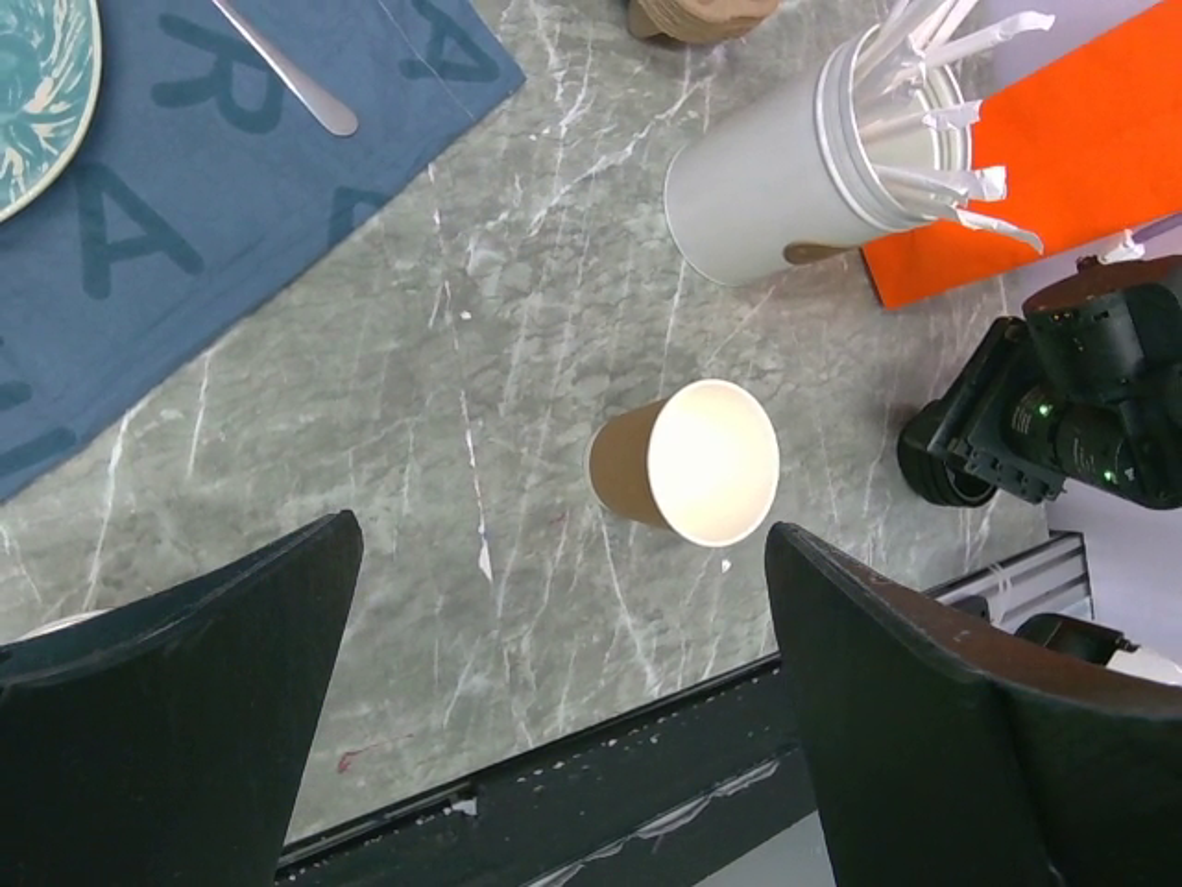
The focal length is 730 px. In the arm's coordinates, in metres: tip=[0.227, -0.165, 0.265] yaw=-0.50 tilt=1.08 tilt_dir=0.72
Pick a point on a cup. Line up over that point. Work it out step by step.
Cup: pixel (687, 462)
Where the gripper would land: (311, 519)
Offset right in the picture ~ 0.181 m
Offset up in the picture ~ 0.033 m
Picture right, in the arm's axes = (cos(yaw), sin(yaw)) = (cos(-0.50), sin(-0.50)) = (0.878, -0.479)
Picture up, in the arm's axes = (-sin(yaw), cos(yaw)) = (0.479, 0.878)
Move = offset right * picture right + offset up * picture up = 0.181 * (0.878, -0.479) + 0.033 * (0.479, 0.878) = (0.175, -0.058) m
Target = tip + move = (0.227, -0.165) + (0.175, -0.058) = (0.402, -0.223) m
Distance to move = sqrt(0.175**2 + (-0.058)**2) = 0.184 m
Lined up before moving (within 0.02 m)? 0.184 >= 0.02, so no
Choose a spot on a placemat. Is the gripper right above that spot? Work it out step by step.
Placemat: pixel (207, 189)
Where the gripper would land: (311, 519)
Offset right in the picture ~ -0.057 m
Offset up in the picture ~ 0.156 m
Picture right, in the arm's axes = (cos(yaw), sin(yaw)) = (cos(-0.50), sin(-0.50)) = (0.878, -0.479)
Picture up, in the arm's axes = (-sin(yaw), cos(yaw)) = (0.479, 0.878)
Move = offset right * picture right + offset up * picture up = -0.057 * (0.878, -0.479) + 0.156 * (0.479, 0.878) = (0.025, 0.164) m
Target = tip + move = (0.227, -0.165) + (0.025, 0.164) = (0.252, -0.001) m
Distance to move = sqrt(0.025**2 + 0.164**2) = 0.166 m
Lined up (within 0.02 m)? 0.166 >= 0.02, so no
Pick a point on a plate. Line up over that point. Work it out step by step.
Plate: pixel (50, 41)
Where the gripper would land: (311, 519)
Offset right in the picture ~ -0.118 m
Offset up in the picture ~ 0.197 m
Picture right, in the arm's axes = (cos(yaw), sin(yaw)) = (cos(-0.50), sin(-0.50)) = (0.878, -0.479)
Picture up, in the arm's axes = (-sin(yaw), cos(yaw)) = (0.479, 0.878)
Move = offset right * picture right + offset up * picture up = -0.118 * (0.878, -0.479) + 0.197 * (0.479, 0.878) = (-0.009, 0.229) m
Target = tip + move = (0.227, -0.165) + (-0.009, 0.229) = (0.218, 0.064) m
Distance to move = sqrt((-0.009)**2 + 0.229**2) = 0.229 m
Lined up before moving (within 0.02 m)? 0.229 >= 0.02, so no
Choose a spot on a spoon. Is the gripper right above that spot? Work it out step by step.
Spoon: pixel (335, 115)
Where the gripper would land: (311, 519)
Offset right in the picture ~ 0.000 m
Offset up in the picture ~ 0.209 m
Picture right, in the arm's axes = (cos(yaw), sin(yaw)) = (cos(-0.50), sin(-0.50)) = (0.878, -0.479)
Picture up, in the arm's axes = (-sin(yaw), cos(yaw)) = (0.479, 0.878)
Move = offset right * picture right + offset up * picture up = 0.000 * (0.878, -0.479) + 0.209 * (0.479, 0.878) = (0.100, 0.184) m
Target = tip + move = (0.227, -0.165) + (0.100, 0.184) = (0.327, 0.019) m
Distance to move = sqrt(0.100**2 + 0.184**2) = 0.209 m
Lined up (within 0.02 m)? 0.209 >= 0.02, so no
